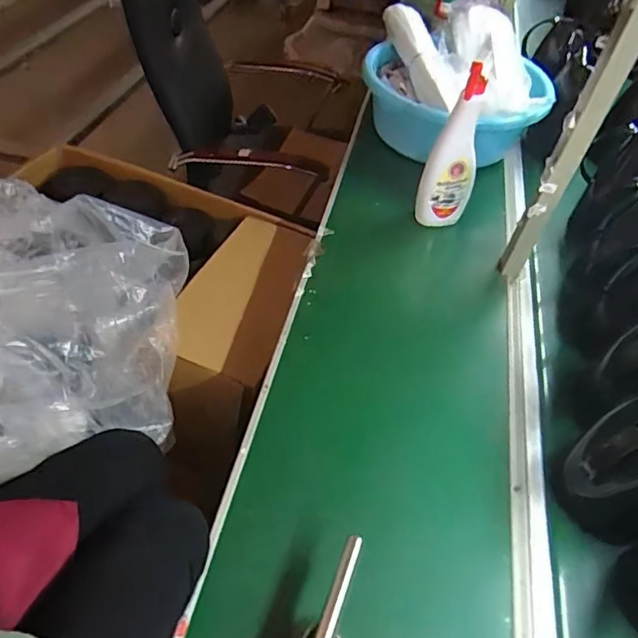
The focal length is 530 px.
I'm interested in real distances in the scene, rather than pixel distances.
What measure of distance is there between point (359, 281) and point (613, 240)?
40.9 centimetres

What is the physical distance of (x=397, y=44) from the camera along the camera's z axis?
3.766 feet

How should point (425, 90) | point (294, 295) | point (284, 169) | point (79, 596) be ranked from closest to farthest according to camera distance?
point (79, 596), point (294, 295), point (425, 90), point (284, 169)

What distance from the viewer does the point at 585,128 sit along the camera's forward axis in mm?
709

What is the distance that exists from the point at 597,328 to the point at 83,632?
2.471 ft

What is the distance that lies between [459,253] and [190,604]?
69.7 cm

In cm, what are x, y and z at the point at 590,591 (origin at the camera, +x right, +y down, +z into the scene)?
(32.0, 32.1, 62.9)

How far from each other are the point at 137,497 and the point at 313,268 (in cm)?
45.0

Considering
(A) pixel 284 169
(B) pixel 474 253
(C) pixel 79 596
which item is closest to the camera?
(C) pixel 79 596

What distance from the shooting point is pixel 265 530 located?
0.597m

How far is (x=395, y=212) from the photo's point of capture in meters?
1.011

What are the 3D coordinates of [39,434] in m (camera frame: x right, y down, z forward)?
(-0.365, 0.151, 0.697)

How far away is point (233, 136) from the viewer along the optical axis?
1713mm

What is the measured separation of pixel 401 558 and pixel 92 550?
0.320 metres

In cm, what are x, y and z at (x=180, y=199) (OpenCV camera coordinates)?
(-30.4, -26.3, 117.2)

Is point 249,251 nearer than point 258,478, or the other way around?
point 258,478

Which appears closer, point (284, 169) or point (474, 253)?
point (474, 253)

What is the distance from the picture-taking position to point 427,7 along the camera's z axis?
169.4 centimetres

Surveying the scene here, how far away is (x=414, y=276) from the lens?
2.991ft

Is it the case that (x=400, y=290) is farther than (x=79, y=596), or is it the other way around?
(x=400, y=290)

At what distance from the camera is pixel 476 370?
796 mm

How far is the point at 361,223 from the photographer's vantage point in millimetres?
994

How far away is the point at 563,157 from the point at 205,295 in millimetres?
643
